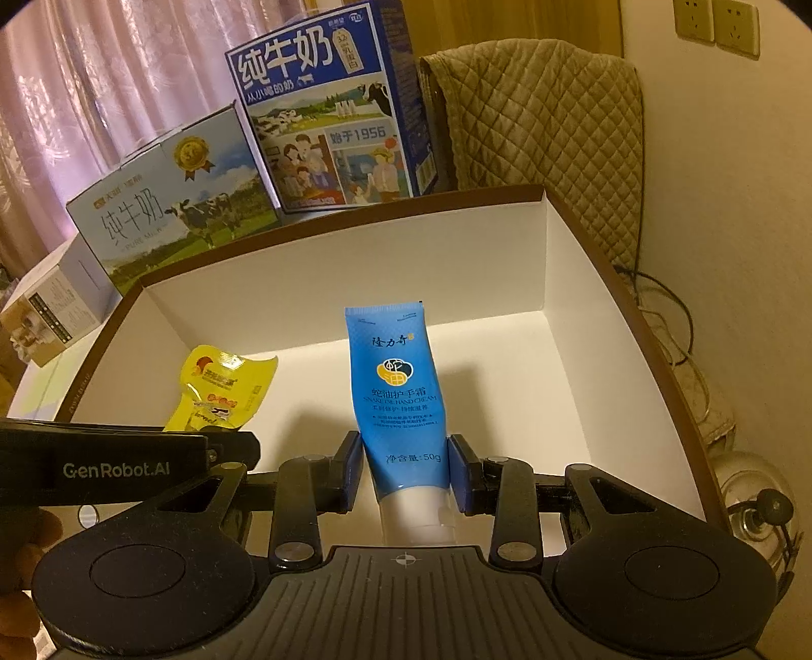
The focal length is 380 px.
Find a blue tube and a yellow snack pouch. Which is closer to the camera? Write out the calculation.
Blue tube: pixel (396, 388), depth ≈ 15.6 cm
Yellow snack pouch: pixel (224, 388), depth ≈ 18.9 cm
Comparison: 15.6 < 18.9
Answer: blue tube
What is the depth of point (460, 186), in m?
0.550
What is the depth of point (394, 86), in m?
0.355
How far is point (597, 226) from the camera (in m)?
0.645
